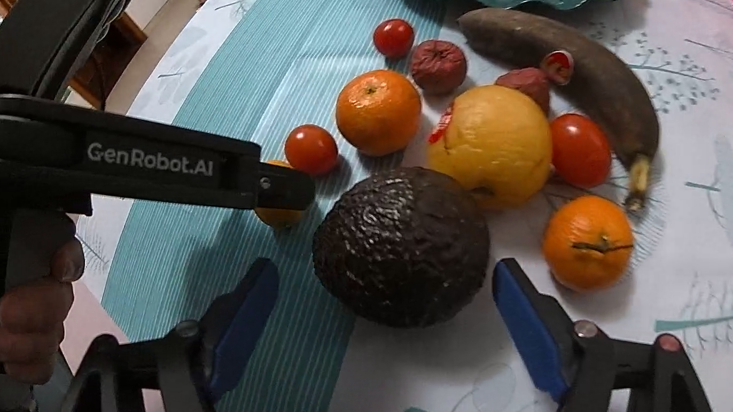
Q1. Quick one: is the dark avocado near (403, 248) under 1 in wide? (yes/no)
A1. no

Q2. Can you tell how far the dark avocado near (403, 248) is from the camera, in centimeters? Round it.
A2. 10 cm

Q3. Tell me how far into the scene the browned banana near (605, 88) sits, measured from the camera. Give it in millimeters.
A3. 134 mm

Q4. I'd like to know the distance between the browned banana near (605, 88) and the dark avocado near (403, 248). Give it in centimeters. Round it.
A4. 13 cm

